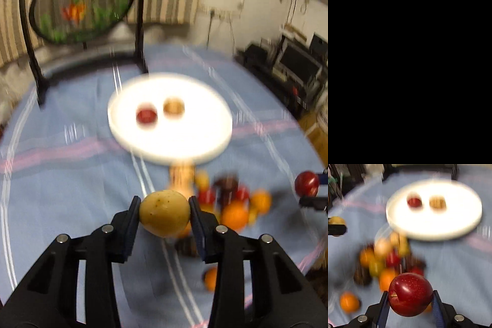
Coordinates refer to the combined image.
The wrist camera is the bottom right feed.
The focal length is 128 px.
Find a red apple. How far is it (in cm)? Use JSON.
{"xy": [410, 294], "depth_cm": 9.7}
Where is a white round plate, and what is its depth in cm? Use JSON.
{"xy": [462, 230], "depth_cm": 23.5}
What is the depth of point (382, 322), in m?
0.082
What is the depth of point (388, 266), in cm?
24.7
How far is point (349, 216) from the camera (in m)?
0.409
